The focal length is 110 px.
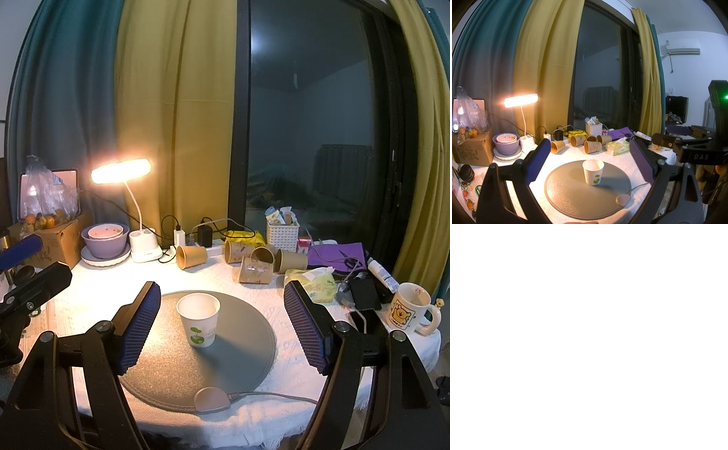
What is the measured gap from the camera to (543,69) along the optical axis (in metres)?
0.540

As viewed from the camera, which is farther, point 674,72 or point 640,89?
point 674,72

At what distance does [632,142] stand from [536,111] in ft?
1.906

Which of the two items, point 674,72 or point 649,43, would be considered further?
point 674,72

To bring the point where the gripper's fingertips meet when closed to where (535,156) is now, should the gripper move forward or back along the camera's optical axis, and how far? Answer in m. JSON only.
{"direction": "back", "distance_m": 0.050}

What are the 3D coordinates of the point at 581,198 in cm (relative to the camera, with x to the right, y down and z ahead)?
(-2.6, 27.1, 24.0)

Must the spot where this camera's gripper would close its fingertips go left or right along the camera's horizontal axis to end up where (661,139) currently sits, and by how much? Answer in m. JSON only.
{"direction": "right", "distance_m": 0.110}

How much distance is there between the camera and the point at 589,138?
2.101 feet

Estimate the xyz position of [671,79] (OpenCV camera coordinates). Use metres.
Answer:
(1.660, -0.636, 1.599)

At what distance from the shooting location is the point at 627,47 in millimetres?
1186

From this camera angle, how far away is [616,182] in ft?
1.034

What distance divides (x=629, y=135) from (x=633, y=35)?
1.410 meters

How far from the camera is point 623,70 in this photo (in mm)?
1255

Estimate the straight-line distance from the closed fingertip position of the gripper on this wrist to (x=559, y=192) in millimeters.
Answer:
282

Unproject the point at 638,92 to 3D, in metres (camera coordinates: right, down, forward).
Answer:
(0.612, -0.238, 1.206)

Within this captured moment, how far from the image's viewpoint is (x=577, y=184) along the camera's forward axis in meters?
0.309

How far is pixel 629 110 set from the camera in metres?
1.245

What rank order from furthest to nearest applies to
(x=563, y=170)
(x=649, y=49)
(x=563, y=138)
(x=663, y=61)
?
(x=663, y=61), (x=649, y=49), (x=563, y=138), (x=563, y=170)

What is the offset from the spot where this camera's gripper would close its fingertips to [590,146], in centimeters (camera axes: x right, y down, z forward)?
(0.4, 15.0, 39.8)

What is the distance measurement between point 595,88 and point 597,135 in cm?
44.4

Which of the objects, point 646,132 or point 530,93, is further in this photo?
point 646,132

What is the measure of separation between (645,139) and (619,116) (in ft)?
2.264

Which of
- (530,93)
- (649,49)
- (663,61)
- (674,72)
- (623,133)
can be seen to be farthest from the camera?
(663,61)

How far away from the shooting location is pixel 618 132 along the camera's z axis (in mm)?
781

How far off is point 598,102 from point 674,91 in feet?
5.612

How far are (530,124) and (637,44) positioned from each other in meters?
1.653

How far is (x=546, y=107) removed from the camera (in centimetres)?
58.6
